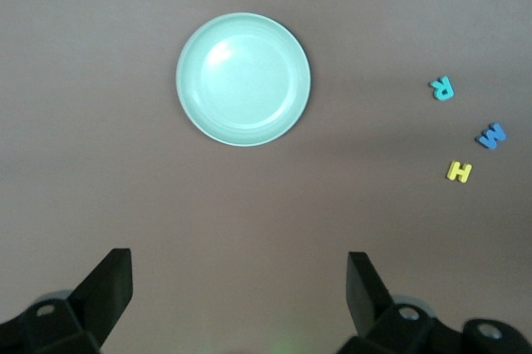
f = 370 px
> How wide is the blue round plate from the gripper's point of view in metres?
About 0.200 metres.
